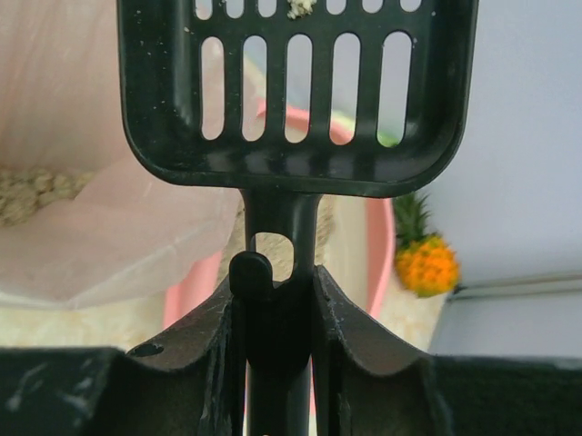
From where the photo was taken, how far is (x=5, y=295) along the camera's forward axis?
0.530 feet

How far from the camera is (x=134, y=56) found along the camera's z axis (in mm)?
122

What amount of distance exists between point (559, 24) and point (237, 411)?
508 mm

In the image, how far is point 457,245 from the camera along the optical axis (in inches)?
29.50

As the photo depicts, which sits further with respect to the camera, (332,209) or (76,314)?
(332,209)

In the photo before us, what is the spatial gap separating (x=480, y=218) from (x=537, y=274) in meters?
0.159

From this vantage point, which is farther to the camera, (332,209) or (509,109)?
(332,209)

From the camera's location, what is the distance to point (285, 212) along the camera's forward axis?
0.117 m

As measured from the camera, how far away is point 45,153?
380 mm

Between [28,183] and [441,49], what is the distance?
0.418 metres

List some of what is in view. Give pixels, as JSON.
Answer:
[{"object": "scoop", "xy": [298, 91]}]

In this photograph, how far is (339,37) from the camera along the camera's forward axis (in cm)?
12.6

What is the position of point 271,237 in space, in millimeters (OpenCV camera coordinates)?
(-6, 6, 121)

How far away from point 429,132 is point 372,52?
0.031m

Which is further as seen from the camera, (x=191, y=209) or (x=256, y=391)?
(x=191, y=209)

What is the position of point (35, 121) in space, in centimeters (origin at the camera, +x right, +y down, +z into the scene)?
(-22.5, -8.5, 34.4)

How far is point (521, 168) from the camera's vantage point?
1.853 feet

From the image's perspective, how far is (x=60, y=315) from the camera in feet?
1.351
